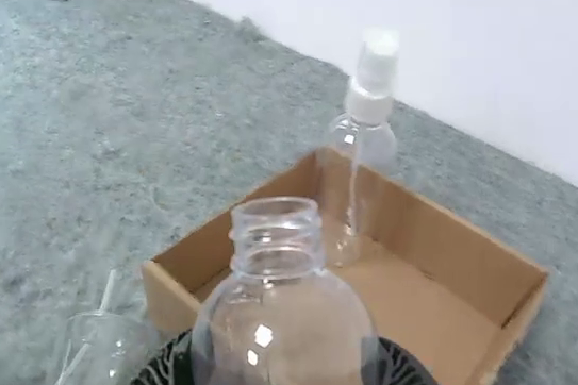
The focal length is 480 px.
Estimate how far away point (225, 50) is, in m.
0.460
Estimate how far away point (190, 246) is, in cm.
26.3
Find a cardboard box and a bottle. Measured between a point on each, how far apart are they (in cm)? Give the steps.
Cardboard box: pixel (446, 293), depth ≈ 29.5 cm
Bottle: pixel (285, 344), depth ≈ 10.5 cm
Offset across the image ≈ 9.7 cm
Depth offset = 29.5 − 10.5 = 19.0 cm
Straight-line distance = √(offset across the image² + depth offset²) = √(9.7² + 19.0²) = 21.3 cm
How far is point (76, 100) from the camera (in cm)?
38.6
